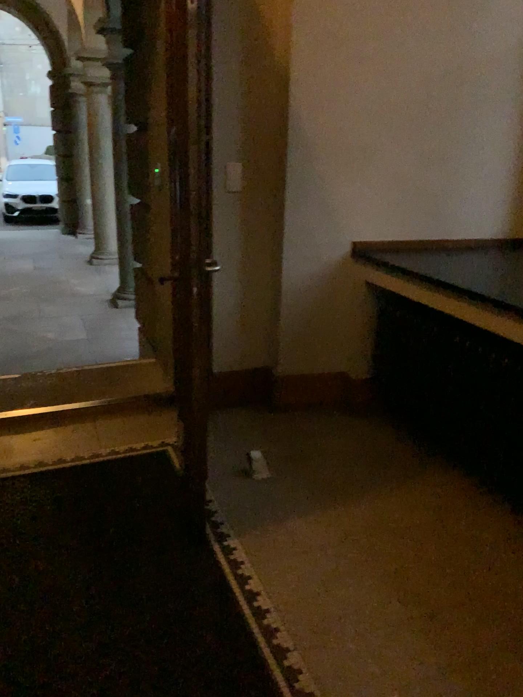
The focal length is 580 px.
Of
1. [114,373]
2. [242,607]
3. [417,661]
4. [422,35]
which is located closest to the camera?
[417,661]

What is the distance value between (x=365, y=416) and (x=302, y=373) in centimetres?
42

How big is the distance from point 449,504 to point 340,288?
4.08ft

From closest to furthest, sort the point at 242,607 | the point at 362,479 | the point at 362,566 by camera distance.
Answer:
the point at 242,607, the point at 362,566, the point at 362,479

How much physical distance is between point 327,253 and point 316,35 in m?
1.03

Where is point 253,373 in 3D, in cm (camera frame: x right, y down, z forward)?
(-4, 18, 331)

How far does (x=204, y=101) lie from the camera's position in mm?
1717

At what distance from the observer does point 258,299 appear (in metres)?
3.18

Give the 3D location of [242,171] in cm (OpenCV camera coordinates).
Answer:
(-9, -86, 292)

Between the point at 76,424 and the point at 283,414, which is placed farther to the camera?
the point at 283,414

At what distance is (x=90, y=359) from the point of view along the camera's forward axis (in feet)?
15.0

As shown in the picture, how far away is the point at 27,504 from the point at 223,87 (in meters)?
2.07

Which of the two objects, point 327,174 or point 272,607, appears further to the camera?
point 327,174

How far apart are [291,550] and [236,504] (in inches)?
14.1

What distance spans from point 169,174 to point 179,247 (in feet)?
0.73

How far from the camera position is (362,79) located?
2.78 metres

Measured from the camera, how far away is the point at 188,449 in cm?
206

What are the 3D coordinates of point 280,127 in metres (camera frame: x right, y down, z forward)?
(0.10, -1.07, 2.91)

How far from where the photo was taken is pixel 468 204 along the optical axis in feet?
10.3

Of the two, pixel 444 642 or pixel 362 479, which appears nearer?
pixel 444 642

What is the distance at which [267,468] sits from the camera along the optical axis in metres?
2.67

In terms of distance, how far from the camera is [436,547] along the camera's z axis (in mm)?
2168

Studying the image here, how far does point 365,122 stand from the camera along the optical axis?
9.37 feet
